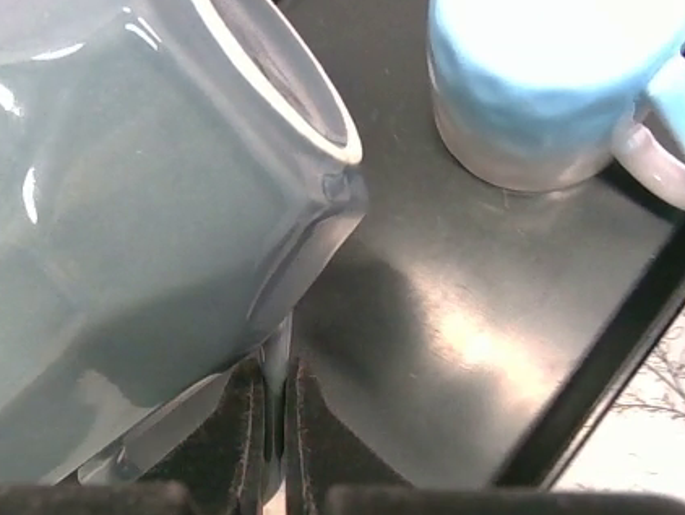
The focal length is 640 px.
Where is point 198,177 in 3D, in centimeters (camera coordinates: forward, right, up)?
(8.1, -1.9, 1.0)

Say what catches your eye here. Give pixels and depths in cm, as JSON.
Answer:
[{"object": "light-blue mug", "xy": [554, 49], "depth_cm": 20.3}]

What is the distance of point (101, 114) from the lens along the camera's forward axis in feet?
0.251

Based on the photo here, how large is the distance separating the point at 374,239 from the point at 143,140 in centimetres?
22.0

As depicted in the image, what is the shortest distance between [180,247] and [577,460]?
230 mm

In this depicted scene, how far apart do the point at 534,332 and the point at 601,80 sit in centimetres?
11.2

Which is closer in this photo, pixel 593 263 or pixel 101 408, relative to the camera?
pixel 101 408

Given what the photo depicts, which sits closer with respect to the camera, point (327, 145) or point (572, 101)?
point (327, 145)

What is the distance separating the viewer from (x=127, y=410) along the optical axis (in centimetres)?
9.7

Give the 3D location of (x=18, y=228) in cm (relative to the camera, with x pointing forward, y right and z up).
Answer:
(7.8, -4.1, 0.4)

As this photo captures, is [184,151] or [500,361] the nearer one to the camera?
[184,151]

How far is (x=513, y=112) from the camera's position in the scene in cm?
21.6

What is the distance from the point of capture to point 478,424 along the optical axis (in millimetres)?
271

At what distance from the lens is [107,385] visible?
9.2cm

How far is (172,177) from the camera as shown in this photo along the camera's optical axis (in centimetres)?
8.0

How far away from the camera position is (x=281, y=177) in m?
0.084

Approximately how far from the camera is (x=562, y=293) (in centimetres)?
27.6
